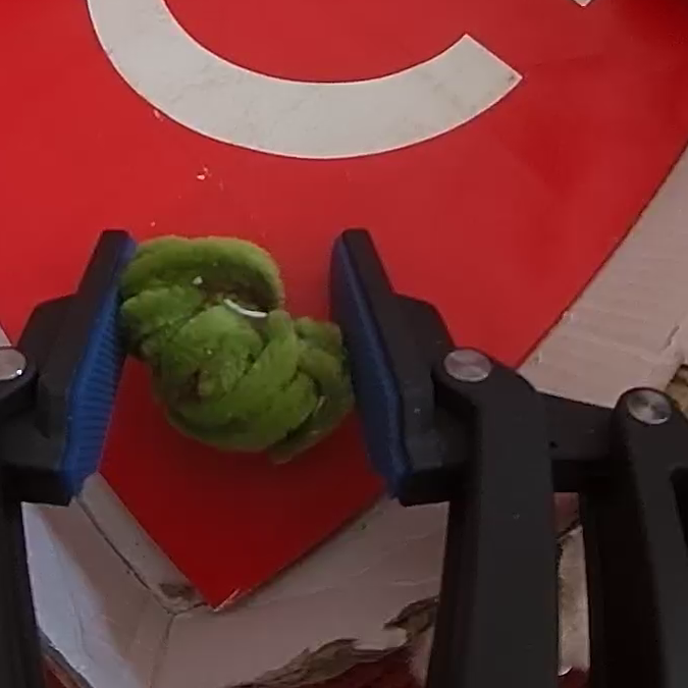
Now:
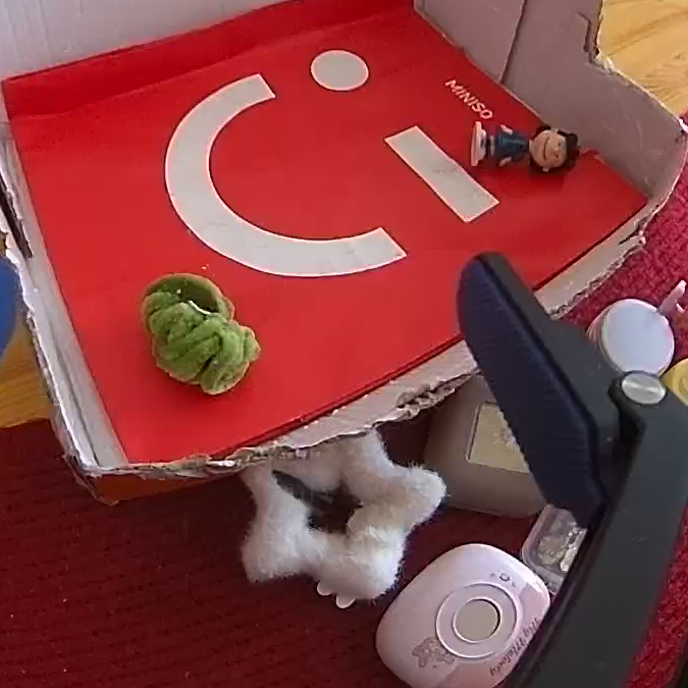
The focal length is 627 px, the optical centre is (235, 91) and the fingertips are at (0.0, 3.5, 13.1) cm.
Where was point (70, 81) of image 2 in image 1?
out of view
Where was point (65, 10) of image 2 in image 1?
out of view
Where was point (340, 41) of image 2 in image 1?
out of view
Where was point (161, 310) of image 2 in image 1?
[172, 326]
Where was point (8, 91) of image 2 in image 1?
out of view
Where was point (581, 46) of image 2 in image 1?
out of view
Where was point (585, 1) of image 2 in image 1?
out of view
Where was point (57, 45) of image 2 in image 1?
out of view
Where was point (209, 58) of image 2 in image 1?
out of view
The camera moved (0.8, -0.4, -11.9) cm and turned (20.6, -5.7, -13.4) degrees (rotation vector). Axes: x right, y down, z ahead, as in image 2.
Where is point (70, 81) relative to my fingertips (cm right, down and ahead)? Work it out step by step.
Match in image 1: out of view, so can't triangulate
Estimated depth ≈ 30.8 cm
Right of the camera ≈ -8.3 cm
Down from the camera ≈ -0.5 cm
From the fingertips = (right, down, depth) - fingertips = (-8.3, -0.5, 30.8) - (0.0, 3.5, 13.1) = (-8.3, -4.0, 17.7) cm
Between the fingers? no
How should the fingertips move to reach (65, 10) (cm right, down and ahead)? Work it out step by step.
Match in image 1: out of view, so can't triangulate
Estimated depth ≈ 29.3 cm
Right of the camera ≈ -8.2 cm
Down from the camera ≈ -3.9 cm
From the fingertips = (right, down, depth) - fingertips = (-8.2, -3.9, 29.3) - (0.0, 3.5, 13.1) = (-8.2, -7.4, 16.2) cm
Between the fingers? no
